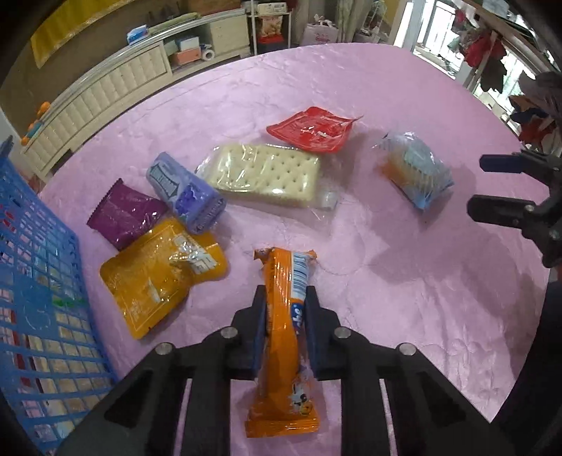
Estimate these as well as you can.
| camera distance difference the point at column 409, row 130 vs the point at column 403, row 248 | 0.054 metres |
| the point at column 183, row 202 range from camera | 0.117 metres |
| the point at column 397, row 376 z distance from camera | 0.056 metres |
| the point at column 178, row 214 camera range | 0.117 metres |
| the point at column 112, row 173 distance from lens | 0.162 metres |
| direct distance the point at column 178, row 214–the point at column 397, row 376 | 0.135 metres |
